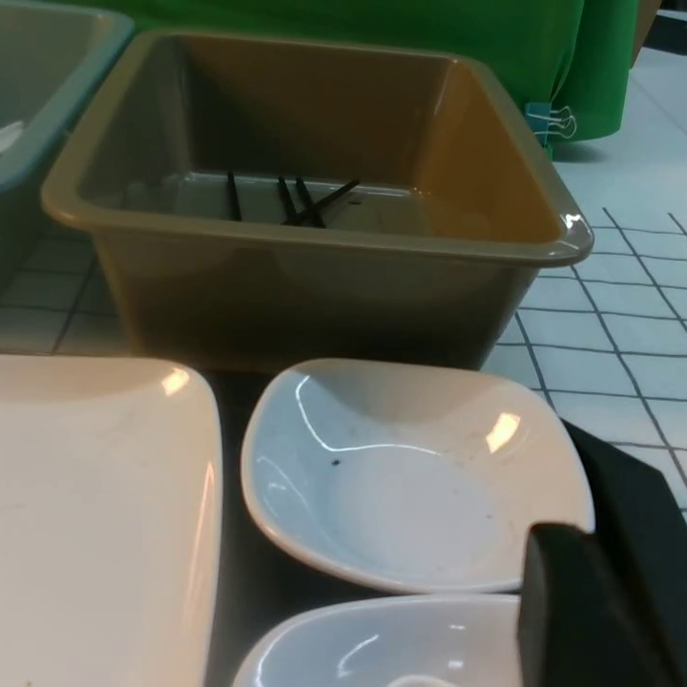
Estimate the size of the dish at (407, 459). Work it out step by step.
Physical span ≈ 13.3 cm
Edge pixels: (241, 466), (589, 493)
Span in pixels = sqrt((589 - 241)^2 + (493 - 466)^2) = 349 px
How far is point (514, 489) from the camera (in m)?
0.354
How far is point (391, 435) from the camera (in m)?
0.381
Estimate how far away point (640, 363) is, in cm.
46.9
